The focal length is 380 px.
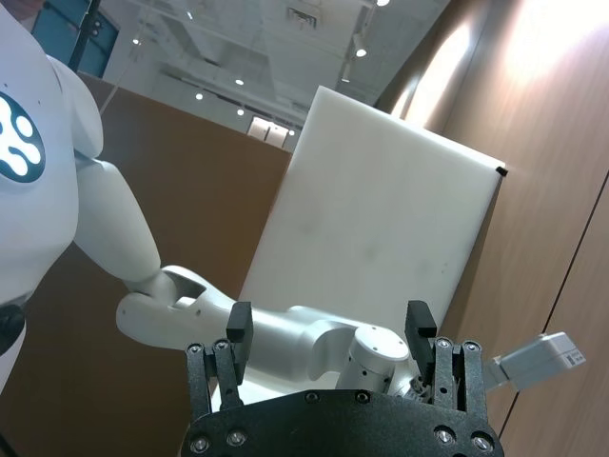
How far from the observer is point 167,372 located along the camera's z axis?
0.96m

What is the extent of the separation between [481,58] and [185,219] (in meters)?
1.33

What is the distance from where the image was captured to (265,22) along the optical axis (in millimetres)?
3833

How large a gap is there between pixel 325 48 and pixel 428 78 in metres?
1.98

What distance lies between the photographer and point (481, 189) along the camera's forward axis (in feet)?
3.14

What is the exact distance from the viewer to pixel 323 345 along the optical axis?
1.322 ft

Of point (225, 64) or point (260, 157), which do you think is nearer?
point (260, 157)

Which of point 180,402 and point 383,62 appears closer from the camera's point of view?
point 180,402

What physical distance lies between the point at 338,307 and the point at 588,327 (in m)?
0.53

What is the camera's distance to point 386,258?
952 millimetres

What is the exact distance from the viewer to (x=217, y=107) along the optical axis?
4.90m

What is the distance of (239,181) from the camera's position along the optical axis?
0.95 metres

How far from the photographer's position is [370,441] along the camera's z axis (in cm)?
10.5

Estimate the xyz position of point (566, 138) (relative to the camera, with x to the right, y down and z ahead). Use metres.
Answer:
(0.541, -0.187, 0.768)

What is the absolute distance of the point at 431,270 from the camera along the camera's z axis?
3.142 feet

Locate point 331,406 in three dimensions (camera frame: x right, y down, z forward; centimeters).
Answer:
(0.8, 5.5, 11.6)

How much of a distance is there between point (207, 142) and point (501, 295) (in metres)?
0.77

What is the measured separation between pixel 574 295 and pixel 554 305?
0.134ft

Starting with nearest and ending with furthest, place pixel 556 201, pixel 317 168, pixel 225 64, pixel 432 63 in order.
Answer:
pixel 556 201 < pixel 317 168 < pixel 432 63 < pixel 225 64

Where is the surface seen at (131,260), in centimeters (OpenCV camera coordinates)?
(-22.8, 4.1, 48.8)

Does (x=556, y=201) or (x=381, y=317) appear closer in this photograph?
(x=556, y=201)

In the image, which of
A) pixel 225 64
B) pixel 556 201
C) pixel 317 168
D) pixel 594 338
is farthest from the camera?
pixel 225 64

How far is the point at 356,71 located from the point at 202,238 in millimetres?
3832
